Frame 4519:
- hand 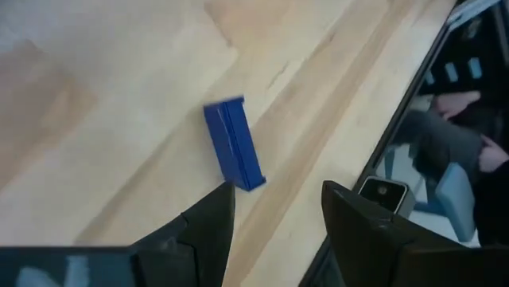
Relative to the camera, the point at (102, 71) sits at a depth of 151 millimetres.
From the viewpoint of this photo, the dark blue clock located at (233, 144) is 167 millimetres away.
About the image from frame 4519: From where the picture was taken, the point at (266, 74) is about 214 millimetres away.
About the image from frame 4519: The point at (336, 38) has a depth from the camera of 257 millimetres.
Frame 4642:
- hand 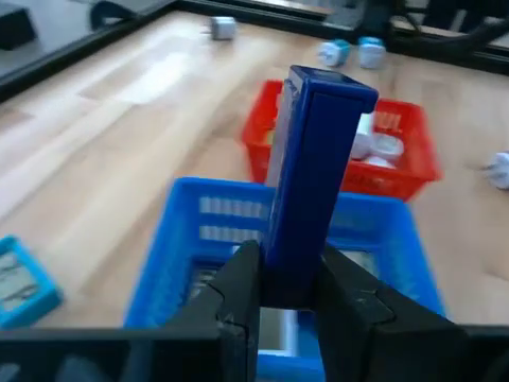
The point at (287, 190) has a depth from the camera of 82 millimetres.
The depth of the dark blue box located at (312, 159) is 79 millimetres.
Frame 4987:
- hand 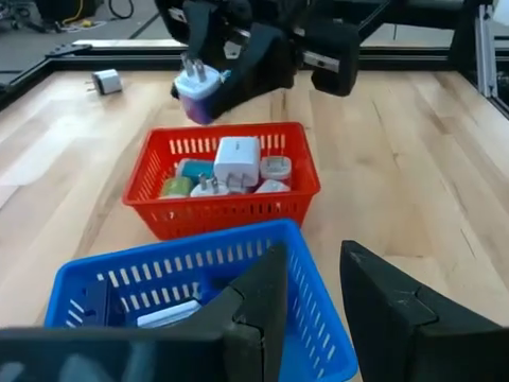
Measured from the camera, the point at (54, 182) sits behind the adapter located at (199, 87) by 136 millimetres.
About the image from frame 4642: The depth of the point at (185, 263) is 222 millimetres.
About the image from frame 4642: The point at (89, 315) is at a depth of 213 millimetres.
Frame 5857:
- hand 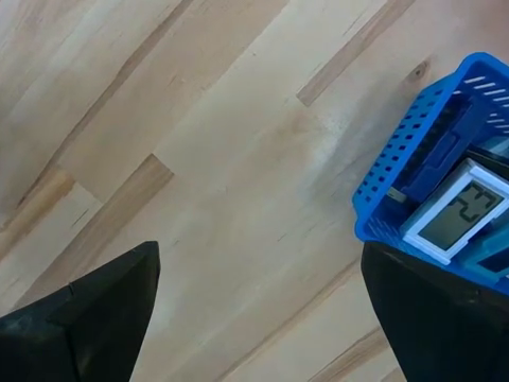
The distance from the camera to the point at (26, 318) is 57 millimetres.
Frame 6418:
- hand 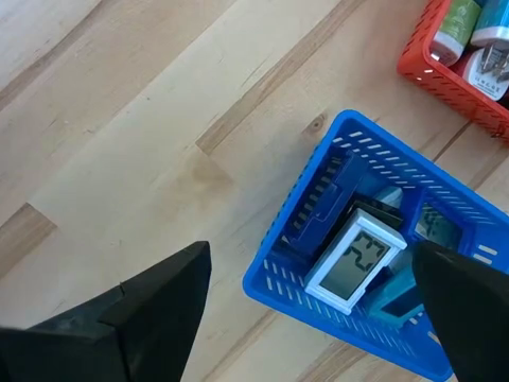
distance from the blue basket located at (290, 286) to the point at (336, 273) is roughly 30 millimetres
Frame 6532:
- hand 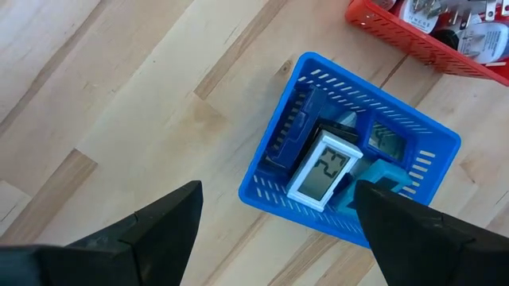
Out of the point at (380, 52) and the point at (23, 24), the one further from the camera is the point at (380, 52).
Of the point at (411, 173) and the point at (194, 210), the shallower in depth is the point at (194, 210).
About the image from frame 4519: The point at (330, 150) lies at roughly 262 millimetres from the camera.
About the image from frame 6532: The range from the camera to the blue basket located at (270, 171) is 232 millimetres.
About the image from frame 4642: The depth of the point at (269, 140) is 321 millimetres.
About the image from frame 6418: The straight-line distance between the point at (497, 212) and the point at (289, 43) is 170 millimetres.
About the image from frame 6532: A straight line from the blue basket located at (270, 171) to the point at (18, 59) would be 213 millimetres long.
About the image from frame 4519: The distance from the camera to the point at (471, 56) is 497 millimetres.
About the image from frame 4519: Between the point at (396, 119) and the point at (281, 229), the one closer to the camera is the point at (281, 229).
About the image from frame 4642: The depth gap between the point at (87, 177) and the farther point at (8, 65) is 2006 millimetres.
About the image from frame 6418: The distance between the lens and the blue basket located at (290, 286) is 213 millimetres.
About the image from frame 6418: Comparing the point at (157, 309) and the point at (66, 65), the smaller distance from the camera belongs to the point at (157, 309).
